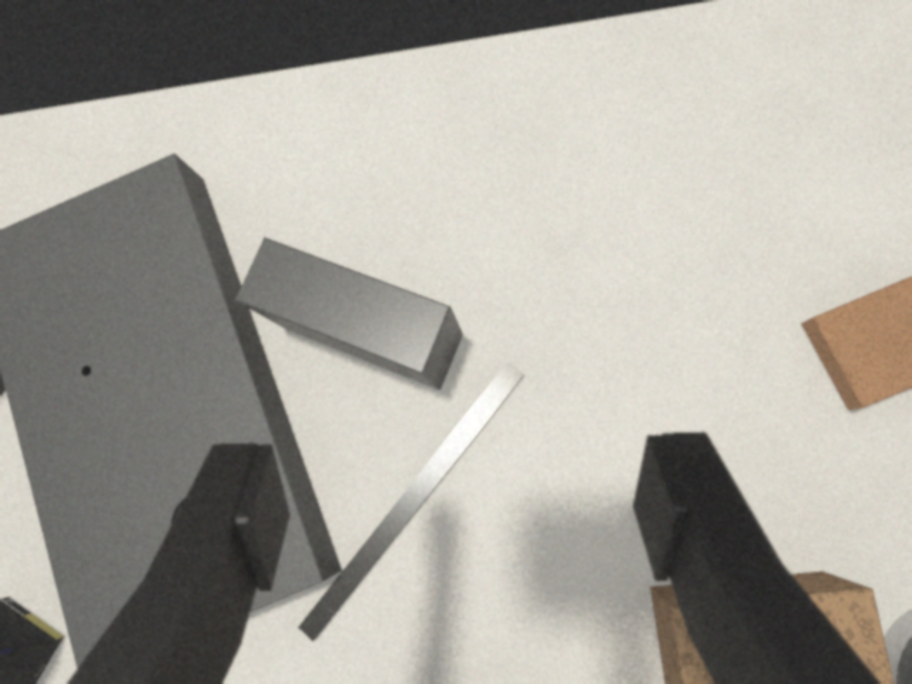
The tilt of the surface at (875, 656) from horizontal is 0°.
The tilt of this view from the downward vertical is 12°.
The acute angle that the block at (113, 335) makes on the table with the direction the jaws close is 69°.
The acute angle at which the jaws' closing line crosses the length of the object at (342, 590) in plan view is 50°.
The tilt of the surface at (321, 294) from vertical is 90°.
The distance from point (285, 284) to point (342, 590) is 137 mm.
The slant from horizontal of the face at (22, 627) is 90°.
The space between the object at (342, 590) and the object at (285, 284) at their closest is 17 mm.
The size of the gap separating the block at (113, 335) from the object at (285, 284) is 13 mm.
